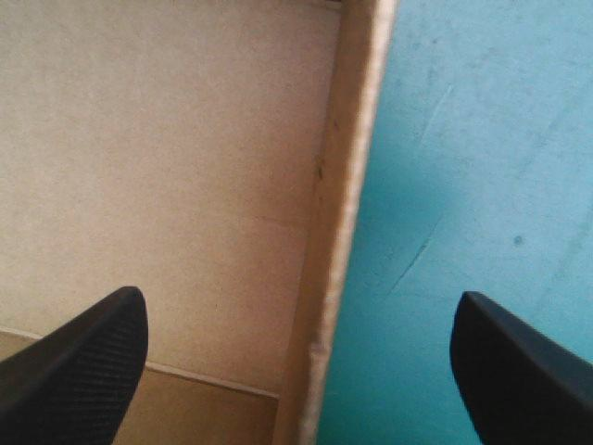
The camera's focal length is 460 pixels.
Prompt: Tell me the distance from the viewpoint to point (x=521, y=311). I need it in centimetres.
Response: That's 19.2 cm.

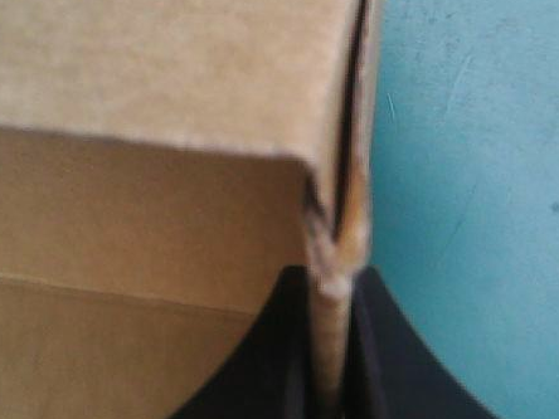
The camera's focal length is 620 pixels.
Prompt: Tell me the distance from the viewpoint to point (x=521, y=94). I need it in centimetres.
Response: That's 23.0 cm.

